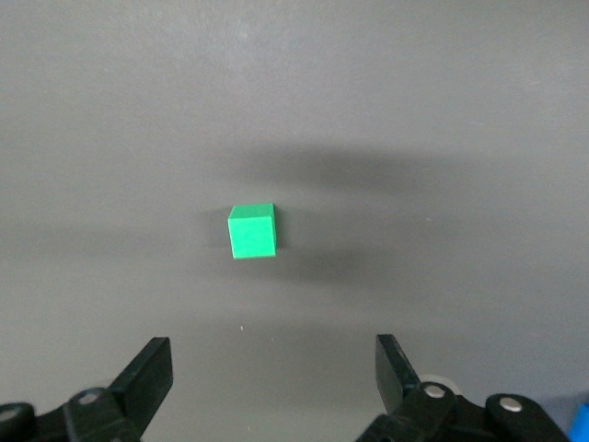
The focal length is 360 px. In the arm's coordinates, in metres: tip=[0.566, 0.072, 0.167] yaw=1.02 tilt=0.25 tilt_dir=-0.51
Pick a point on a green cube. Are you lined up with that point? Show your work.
Green cube: at (252, 229)
Spot straight below the gripper: (283, 230)
Error right in the image ≈ -0.024 m
Error up in the image ≈ 0.014 m
Image right, in the arm's axes = (cos(yaw), sin(yaw)) = (cos(1.02), sin(1.02)) = (0.523, 0.852)
Image up, in the arm's axes = (-sin(yaw), cos(yaw)) = (-0.852, 0.523)
Move = error right · image right + error up · image up = -0.024 · (0.523, 0.852) + 0.014 · (-0.852, 0.523) = (-0.024, -0.013) m
New position = tip + move = (0.566, 0.072) + (-0.024, -0.013) = (0.542, 0.059) m
Length of the move = √((-0.024)² + (-0.013)²) = 0.027 m
Lined up (within 0.02 m)? 0.027 ≥ 0.02, so no
